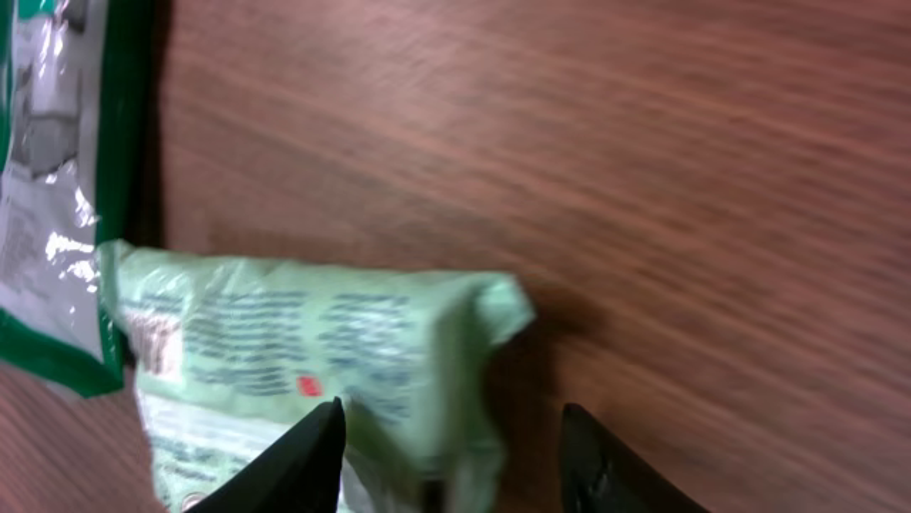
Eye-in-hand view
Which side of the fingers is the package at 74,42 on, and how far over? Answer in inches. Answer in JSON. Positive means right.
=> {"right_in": -4.3}
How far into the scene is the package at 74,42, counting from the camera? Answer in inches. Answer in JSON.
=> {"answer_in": 5.2}
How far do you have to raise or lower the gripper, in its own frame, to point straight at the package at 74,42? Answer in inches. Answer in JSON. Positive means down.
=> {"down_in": -2.8}
